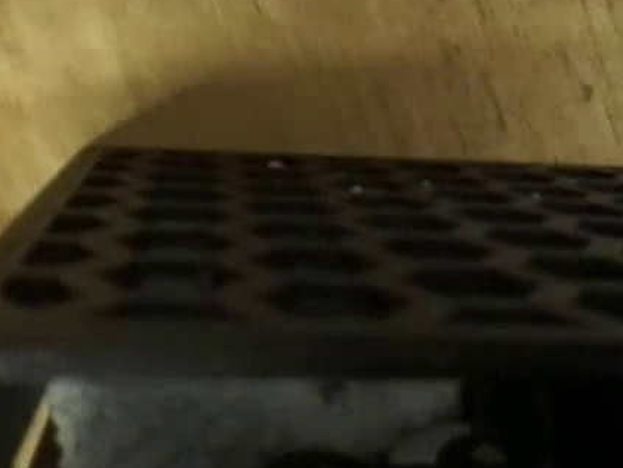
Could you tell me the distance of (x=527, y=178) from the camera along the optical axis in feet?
0.655

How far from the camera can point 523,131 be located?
0.226 meters

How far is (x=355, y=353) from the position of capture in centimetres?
9.3

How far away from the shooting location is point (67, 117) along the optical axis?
0.710 feet

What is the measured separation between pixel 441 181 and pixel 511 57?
1.67 inches

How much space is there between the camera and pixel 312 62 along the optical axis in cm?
21.9

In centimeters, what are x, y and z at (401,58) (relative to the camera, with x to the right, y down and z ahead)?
(1.8, -3.6, 22.0)

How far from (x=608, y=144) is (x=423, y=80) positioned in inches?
1.66

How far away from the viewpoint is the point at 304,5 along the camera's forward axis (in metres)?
0.217

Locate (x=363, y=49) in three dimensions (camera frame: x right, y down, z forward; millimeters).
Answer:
(11, -37, 219)

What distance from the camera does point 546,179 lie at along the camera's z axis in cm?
20.0

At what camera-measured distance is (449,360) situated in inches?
3.66

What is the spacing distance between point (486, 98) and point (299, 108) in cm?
3.9

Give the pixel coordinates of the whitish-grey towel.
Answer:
(203,445)
